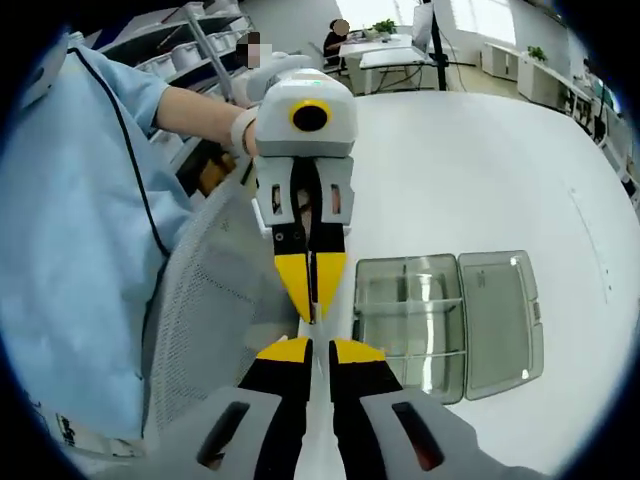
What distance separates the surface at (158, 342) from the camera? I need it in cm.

It's roughly 15.9 cm from the lens.

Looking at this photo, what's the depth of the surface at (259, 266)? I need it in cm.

Close to 29.2 cm.

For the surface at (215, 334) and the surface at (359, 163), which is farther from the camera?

The surface at (359, 163), I'd say.

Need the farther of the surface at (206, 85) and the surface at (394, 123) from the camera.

The surface at (206, 85), it's more distant.

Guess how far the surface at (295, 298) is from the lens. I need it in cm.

That's 13.3 cm.

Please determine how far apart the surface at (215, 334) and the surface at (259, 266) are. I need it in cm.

About 11.5 cm.

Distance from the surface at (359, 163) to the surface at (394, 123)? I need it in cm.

That's roughly 17.8 cm.

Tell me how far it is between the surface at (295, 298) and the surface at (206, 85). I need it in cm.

About 248.1 cm.

